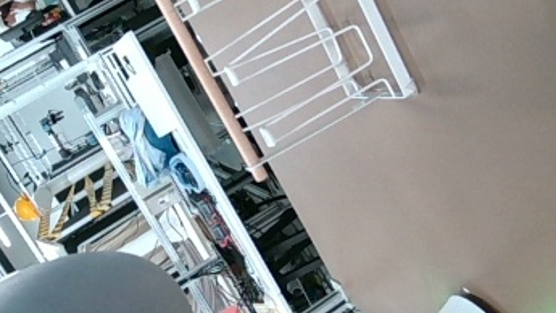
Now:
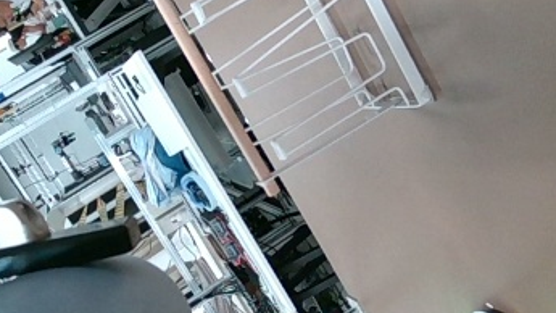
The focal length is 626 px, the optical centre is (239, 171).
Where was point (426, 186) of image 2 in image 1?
[408, 174]
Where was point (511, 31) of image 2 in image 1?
[492, 30]
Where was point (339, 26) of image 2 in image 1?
[329, 18]
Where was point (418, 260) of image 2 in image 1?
[399, 245]
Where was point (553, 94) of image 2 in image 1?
[529, 91]
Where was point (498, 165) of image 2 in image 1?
[477, 156]
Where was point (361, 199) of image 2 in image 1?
[347, 185]
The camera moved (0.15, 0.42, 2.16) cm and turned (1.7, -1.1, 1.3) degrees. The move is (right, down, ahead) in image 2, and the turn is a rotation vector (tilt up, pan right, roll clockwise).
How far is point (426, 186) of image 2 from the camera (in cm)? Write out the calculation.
In image 1: (408, 174)
Lens distortion: small
Without the rotation = (408, 174) rotated by (-1.7, 1.1, -1.3) degrees = (421, 189)
Parallax in x = 421 - 426 = -5 px, too small to triangulate
Estimated depth: about 76.4 cm
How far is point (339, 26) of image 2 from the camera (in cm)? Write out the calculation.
In image 1: (329, 18)
Lens distortion: small
Without the rotation = (329, 18) rotated by (-1.7, 1.1, -1.3) degrees = (337, 35)
Parallax in y = 35 - 26 = 9 px, too small to triangulate
Estimated depth: about 72.3 cm
